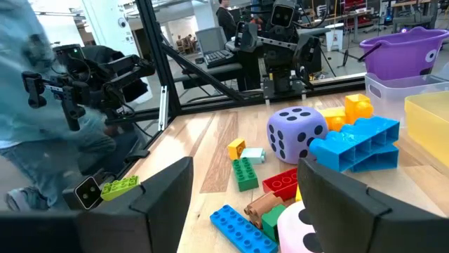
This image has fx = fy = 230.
So is the blue block located at 348,146 closer to the fingertips, or the yellow block located at 236,147?
The blue block.
How far must I push the gripper forward so the fingertips line up with the purple die? Roughly is fine. Write numbers in words.
Twenty-five centimetres.
Where does the purple die sit laterally compared with the fingertips? Roughly is fine. Write numbers in words.
Right ten centimetres.
From the tips of the fingers, how far is it to the yellow tray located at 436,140? Roughly is fine. Write numbers in words.
Thirty-seven centimetres.
